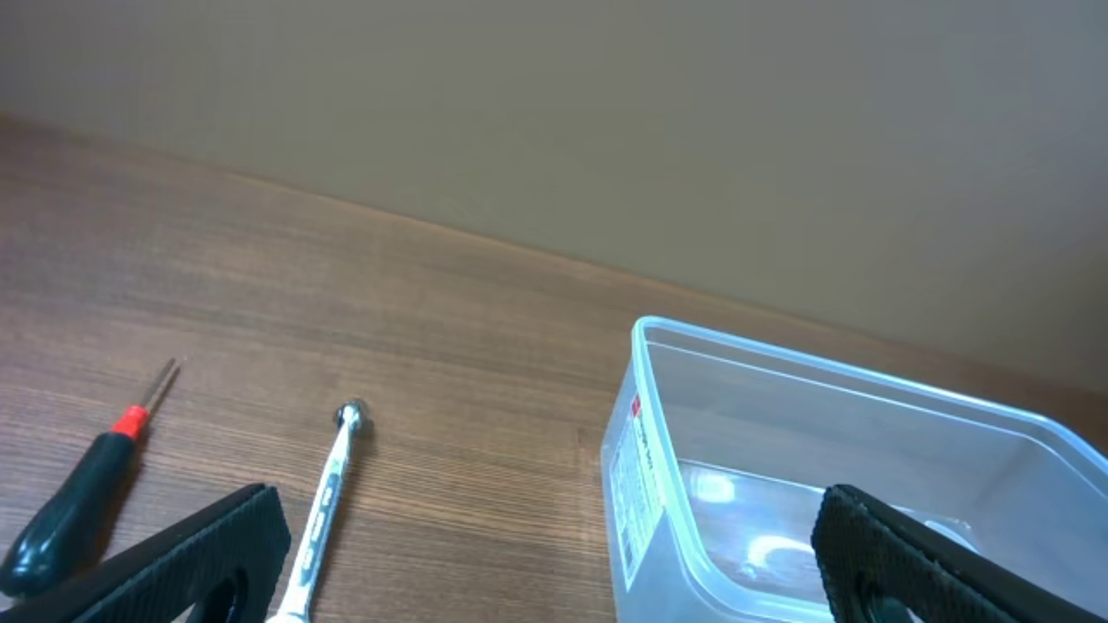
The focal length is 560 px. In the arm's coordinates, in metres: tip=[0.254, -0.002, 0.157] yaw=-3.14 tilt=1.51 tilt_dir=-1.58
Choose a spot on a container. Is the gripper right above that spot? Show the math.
Container: pixel (752, 423)
Spot straight below the gripper: below the picture
Error right in the picture ≈ 0.173 m
Error up in the picture ≈ 0.224 m
Picture right, in the arm's axes = (cos(yaw), sin(yaw)) = (cos(-3.14), sin(-3.14)) = (-1.000, -0.002)
Picture up, in the arm's axes = (-sin(yaw), cos(yaw)) = (0.002, -1.000)
Move = error right × picture right + error up × picture up = 0.173 × (-1.000, -0.002) + 0.224 × (0.002, -1.000) = (-0.173, -0.224) m
Target = tip + move = (0.254, -0.002) + (-0.173, -0.224) = (0.081, -0.226) m
Distance to move = √((-0.173)² + (-0.224)²) = 0.283 m
Lined up (within 0.02 m)? 0.283 ≥ 0.02, so no
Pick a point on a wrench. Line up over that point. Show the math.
Wrench: pixel (352, 416)
Spot straight below the gripper: below the picture
Error right in the picture ≈ -0.072 m
Error up in the picture ≈ 0.176 m
Picture right, in the arm's axes = (cos(yaw), sin(yaw)) = (cos(-3.14), sin(-3.14)) = (-1.000, -0.002)
Picture up, in the arm's axes = (-sin(yaw), cos(yaw)) = (0.002, -1.000)
Move = error right × picture right + error up × picture up = -0.072 × (-1.000, -0.002) + 0.176 × (0.002, -1.000) = (0.072, -0.176) m
Target = tip + move = (0.254, -0.002) + (0.072, -0.176) = (0.326, -0.178) m
Distance to move = √(0.072² + (-0.176)²) = 0.190 m
Lined up before moving (within 0.02 m)? 0.190 ≥ 0.02, so no
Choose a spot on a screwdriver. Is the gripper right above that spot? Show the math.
Screwdriver: pixel (52, 551)
Spot straight below the gripper: below the picture
Error right in the picture ≈ -0.153 m
Error up in the picture ≈ 0.073 m
Picture right, in the arm's axes = (cos(yaw), sin(yaw)) = (cos(-3.14), sin(-3.14)) = (-1.000, -0.002)
Picture up, in the arm's axes = (-sin(yaw), cos(yaw)) = (0.002, -1.000)
Move = error right × picture right + error up × picture up = -0.153 × (-1.000, -0.002) + 0.073 × (0.002, -1.000) = (0.153, -0.073) m
Target = tip + move = (0.254, -0.002) + (0.153, -0.073) = (0.407, -0.075) m
Distance to move = √(0.153² + (-0.073)²) = 0.170 m
Lined up (within 0.02 m)? 0.170 ≥ 0.02, so no
